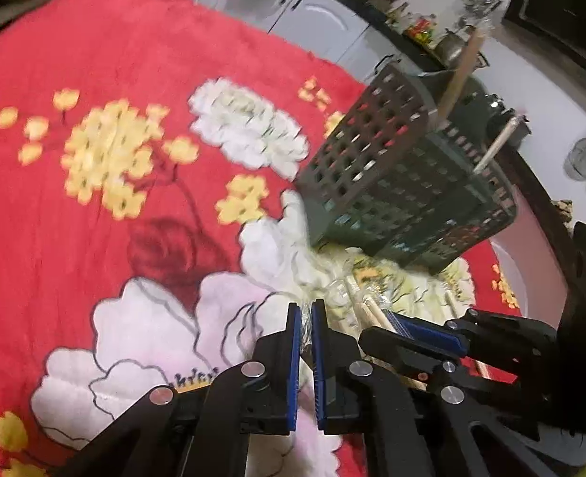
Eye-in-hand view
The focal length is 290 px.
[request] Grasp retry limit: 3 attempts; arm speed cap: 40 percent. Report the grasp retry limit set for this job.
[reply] 3 attempts
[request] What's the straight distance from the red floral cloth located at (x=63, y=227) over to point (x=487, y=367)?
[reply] 387 mm.
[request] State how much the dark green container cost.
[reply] The photo can't show what the container cost.
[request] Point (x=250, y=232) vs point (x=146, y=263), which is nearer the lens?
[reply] Point (x=146, y=263).
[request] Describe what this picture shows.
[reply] A black gripper reaches over a red cloth with white and yellow flowers, near a dark green perforated container with thin sticks, with more items in the background.
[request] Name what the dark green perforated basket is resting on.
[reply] A red floral cloth
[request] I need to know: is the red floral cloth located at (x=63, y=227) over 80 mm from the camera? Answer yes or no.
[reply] Yes.
